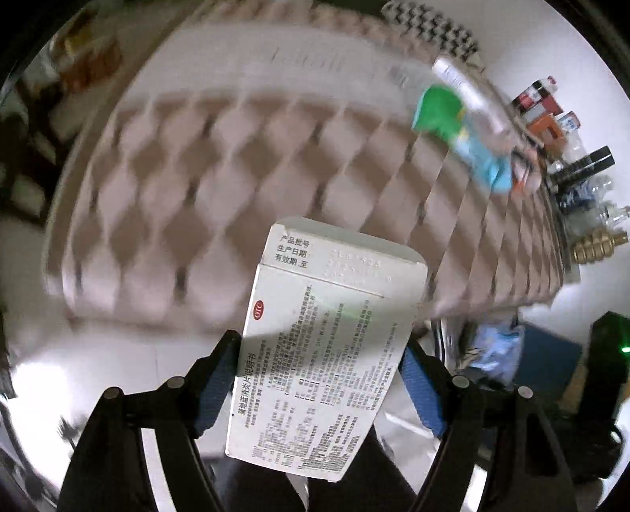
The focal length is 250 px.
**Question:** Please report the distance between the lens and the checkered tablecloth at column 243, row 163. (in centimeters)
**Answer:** 21.0cm from the camera.

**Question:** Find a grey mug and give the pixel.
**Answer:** No grey mug in view, so I can't say.

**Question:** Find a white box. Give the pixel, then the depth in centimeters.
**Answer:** column 326, row 354, 9.3cm

